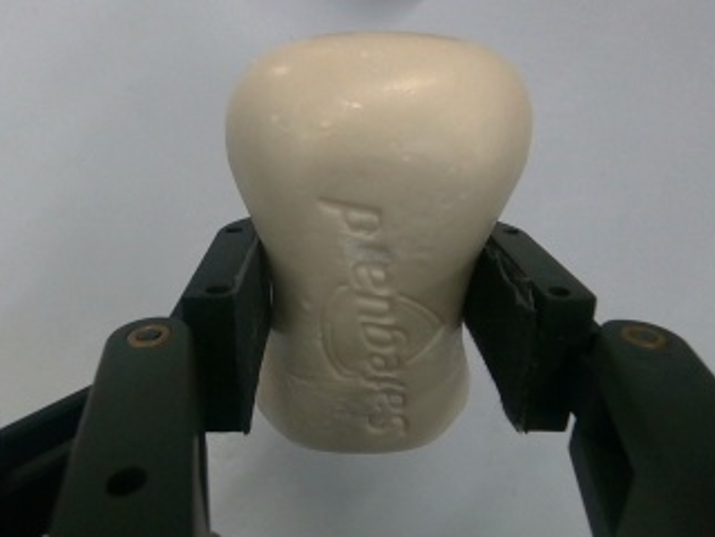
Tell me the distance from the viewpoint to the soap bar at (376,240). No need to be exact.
approximately 86 mm
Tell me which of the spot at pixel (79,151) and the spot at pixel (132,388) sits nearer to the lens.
the spot at pixel (132,388)
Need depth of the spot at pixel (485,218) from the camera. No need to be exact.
approximately 91 mm
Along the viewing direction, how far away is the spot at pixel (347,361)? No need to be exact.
approximately 97 mm
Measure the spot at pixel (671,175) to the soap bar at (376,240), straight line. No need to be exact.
approximately 179 mm
